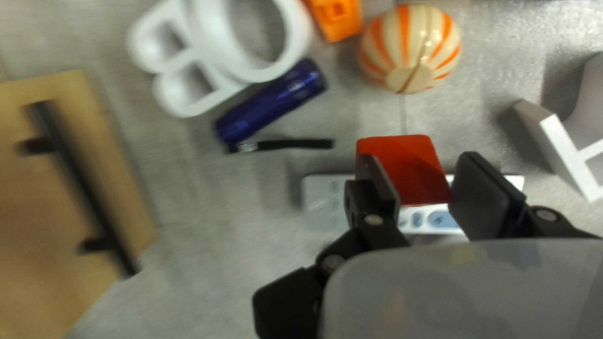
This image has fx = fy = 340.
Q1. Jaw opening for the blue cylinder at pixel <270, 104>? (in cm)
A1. 2.1

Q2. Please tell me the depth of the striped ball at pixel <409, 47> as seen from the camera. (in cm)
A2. 16.4

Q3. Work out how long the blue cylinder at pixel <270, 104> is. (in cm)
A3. 8.2

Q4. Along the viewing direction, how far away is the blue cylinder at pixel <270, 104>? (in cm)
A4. 21.5

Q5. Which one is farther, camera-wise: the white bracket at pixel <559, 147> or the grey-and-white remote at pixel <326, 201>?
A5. grey-and-white remote

